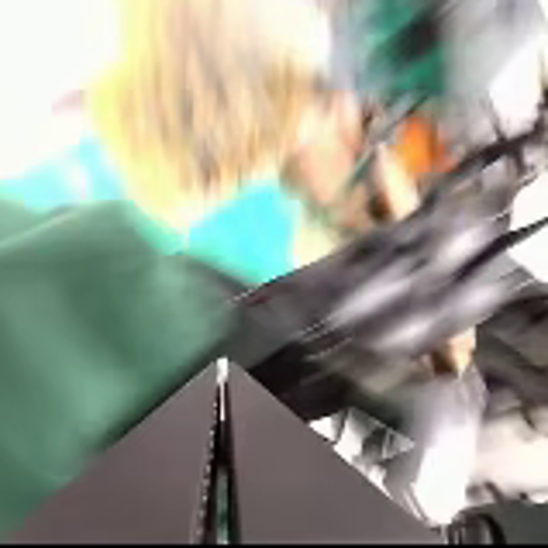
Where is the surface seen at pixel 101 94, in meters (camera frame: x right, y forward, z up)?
(-0.155, 0.737, 0.162)

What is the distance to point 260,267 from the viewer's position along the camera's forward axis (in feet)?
2.84

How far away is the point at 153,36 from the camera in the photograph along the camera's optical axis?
2.716 ft

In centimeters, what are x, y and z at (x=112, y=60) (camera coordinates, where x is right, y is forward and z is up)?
(-15.1, 76.3, 20.0)

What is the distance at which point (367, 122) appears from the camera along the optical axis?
951 mm

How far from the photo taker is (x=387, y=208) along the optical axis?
0.92m

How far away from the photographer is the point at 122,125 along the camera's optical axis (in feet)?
2.46

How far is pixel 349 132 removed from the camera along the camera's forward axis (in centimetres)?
91.9

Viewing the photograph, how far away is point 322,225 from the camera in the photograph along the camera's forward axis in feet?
2.97

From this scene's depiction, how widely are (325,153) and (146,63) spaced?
0.21 metres

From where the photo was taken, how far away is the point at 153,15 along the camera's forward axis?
0.84 meters

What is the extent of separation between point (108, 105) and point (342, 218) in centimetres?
28.3

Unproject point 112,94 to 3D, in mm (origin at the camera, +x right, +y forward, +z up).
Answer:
(-148, 749, 164)

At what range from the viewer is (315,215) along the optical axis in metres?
0.90
